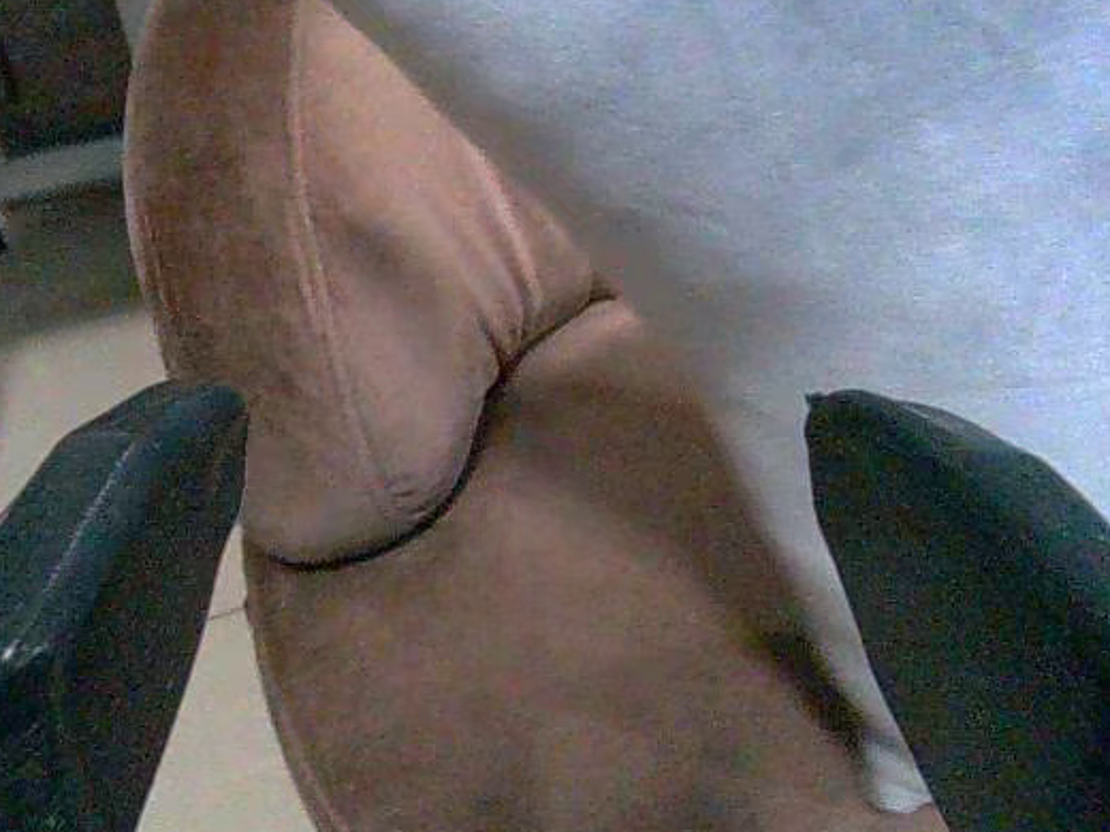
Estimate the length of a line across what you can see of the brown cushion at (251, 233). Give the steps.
Real size ≈ 24.2 cm
Opposite edges: (128, 115), (469, 444)
Size in pixels = √((469 − 128)² + (444 − 115)²) = 474 px
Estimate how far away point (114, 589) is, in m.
0.07
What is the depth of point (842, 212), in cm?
17.3
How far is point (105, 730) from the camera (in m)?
0.07
